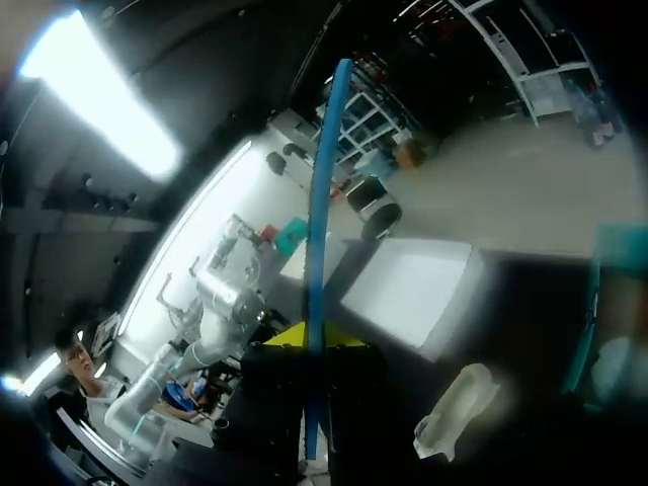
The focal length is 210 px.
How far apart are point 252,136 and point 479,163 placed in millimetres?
4452

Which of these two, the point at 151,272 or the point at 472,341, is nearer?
the point at 472,341

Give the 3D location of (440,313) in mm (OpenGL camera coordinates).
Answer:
(264, -144, -385)

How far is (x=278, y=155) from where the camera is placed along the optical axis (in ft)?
14.238

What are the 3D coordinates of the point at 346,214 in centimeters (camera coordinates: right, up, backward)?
(51.7, 56.2, -373.6)

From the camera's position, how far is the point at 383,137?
3429mm

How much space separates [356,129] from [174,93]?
3.302 metres

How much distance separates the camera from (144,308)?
12.195ft

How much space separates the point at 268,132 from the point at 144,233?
12.457 feet

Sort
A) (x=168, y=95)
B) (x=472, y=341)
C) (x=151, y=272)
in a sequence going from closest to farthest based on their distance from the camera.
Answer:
(x=472, y=341), (x=168, y=95), (x=151, y=272)

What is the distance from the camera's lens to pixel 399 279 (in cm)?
56.7

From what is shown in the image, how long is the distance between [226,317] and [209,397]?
2525 millimetres

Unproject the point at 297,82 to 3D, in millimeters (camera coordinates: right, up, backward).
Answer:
(-434, 3484, -3572)

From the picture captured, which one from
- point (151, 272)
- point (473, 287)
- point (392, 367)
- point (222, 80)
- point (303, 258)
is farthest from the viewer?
point (151, 272)

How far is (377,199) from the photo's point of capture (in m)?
1.604

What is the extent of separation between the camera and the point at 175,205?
397.1cm

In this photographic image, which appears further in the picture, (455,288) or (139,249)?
(139,249)

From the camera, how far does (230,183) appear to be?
4259mm

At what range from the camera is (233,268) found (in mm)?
4132

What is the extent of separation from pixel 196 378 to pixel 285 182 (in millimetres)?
4048

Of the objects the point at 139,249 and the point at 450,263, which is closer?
the point at 450,263

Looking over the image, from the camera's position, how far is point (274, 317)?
1.314 ft

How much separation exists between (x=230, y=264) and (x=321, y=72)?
4657mm
